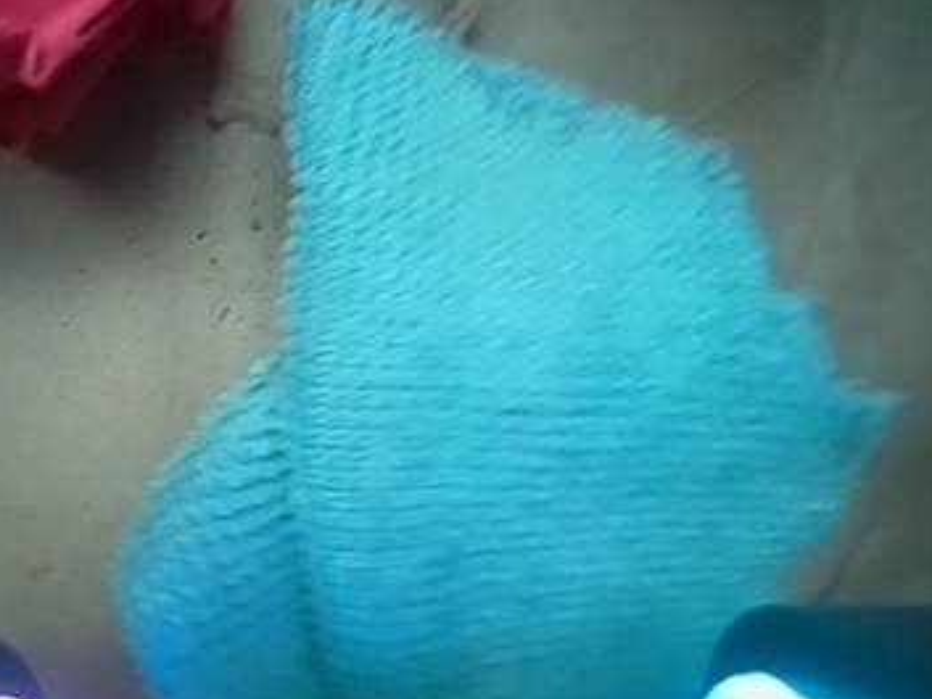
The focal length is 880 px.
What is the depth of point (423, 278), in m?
0.077
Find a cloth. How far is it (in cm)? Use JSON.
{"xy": [545, 433], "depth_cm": 7.9}
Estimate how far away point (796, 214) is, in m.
0.111
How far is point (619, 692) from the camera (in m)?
0.084
